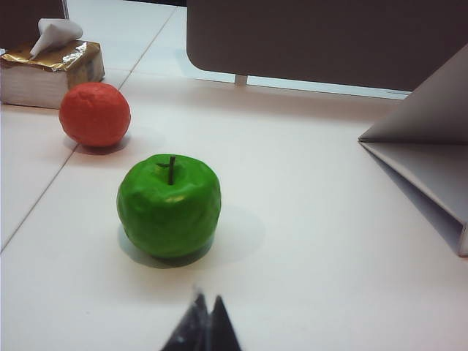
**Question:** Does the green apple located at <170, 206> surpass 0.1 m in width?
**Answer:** no

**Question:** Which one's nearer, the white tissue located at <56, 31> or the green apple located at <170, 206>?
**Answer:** the green apple

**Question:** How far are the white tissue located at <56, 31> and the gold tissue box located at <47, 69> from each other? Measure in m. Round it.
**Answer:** 0.07 m

